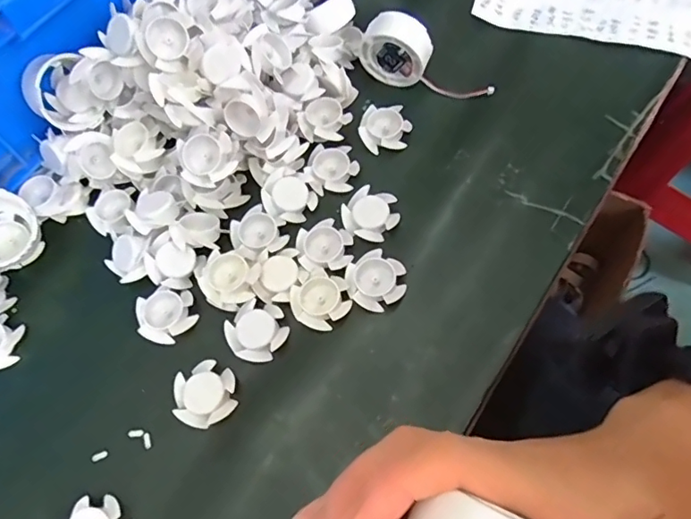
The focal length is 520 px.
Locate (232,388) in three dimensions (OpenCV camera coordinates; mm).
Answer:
(-74, 85, 339)

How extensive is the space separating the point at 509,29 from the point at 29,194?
1.346 ft

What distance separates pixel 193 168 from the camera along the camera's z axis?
1.202 feet

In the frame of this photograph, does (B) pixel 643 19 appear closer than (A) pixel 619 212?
Yes

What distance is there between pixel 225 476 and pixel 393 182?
0.766ft

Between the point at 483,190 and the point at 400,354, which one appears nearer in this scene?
the point at 400,354

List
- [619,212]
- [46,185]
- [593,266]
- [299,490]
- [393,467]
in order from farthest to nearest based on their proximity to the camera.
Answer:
[593,266] → [619,212] → [46,185] → [299,490] → [393,467]

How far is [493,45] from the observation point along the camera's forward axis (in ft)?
1.388

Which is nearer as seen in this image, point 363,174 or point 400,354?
point 400,354

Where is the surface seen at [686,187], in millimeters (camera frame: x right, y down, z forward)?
(867, -182, 1295)

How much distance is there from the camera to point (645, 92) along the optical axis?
396 mm

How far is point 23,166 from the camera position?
15.72 inches

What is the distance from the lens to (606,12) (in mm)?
429

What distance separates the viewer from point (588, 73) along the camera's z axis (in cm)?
40.6

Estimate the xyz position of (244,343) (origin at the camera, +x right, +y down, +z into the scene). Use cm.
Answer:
(-6.7, 5.6, 34.6)

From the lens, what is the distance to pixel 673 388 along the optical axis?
0.764ft

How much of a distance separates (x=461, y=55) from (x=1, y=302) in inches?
15.98

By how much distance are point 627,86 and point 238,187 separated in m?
0.314

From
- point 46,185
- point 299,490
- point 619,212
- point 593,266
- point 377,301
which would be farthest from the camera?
point 593,266

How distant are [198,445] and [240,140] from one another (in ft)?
0.693

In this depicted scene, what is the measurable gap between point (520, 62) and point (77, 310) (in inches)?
15.49

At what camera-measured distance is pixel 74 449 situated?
34.4cm

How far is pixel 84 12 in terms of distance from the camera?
40.8 centimetres
